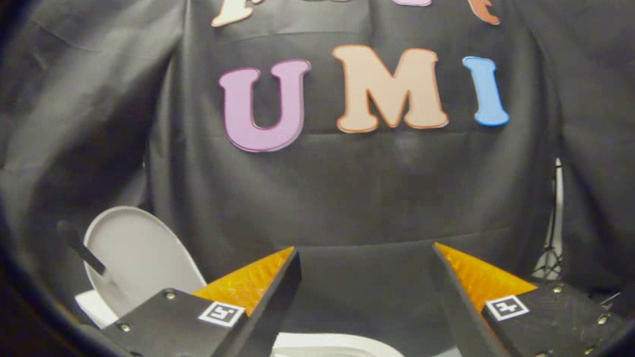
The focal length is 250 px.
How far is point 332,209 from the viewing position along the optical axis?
733 mm

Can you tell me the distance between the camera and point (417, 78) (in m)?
0.69

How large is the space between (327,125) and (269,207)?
1.103 ft

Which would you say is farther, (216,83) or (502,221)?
(216,83)

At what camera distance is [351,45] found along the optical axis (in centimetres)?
71.9

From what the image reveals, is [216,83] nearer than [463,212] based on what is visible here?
No

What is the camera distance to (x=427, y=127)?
0.69 metres

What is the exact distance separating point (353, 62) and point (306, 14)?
32.6cm

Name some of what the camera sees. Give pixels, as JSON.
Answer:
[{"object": "square black-and-white marker tag", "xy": [221, 313]}]

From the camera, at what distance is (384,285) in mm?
702

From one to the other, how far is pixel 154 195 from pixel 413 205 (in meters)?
0.81

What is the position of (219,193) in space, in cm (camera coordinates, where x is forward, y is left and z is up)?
(77.2, 32.0, -6.2)

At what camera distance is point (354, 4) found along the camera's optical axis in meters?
0.73

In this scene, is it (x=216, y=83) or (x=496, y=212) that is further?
(x=216, y=83)

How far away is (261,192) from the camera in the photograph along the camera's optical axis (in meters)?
0.76

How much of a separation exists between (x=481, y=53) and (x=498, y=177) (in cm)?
55.9

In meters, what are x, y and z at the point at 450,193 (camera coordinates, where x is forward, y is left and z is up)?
(0.693, -0.406, -0.062)

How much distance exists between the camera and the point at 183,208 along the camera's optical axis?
0.76 metres
